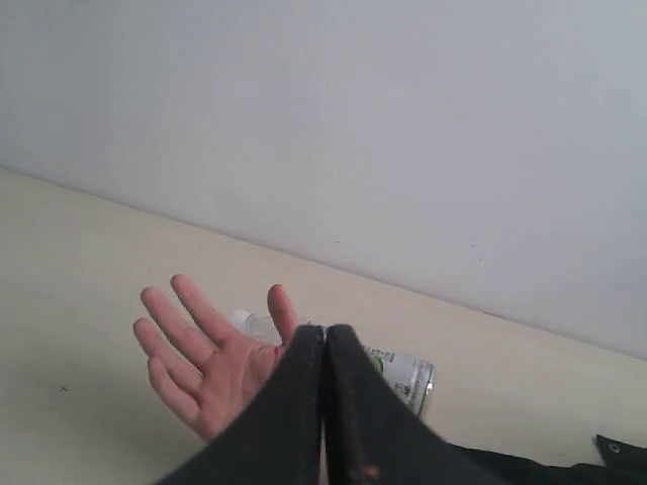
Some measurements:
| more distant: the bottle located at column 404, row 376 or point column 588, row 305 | point column 588, row 305 |
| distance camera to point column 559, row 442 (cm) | 54.1 |
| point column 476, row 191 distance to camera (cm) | 66.5 |
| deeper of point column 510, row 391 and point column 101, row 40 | point column 101, row 40 |
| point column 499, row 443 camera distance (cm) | 52.4 |
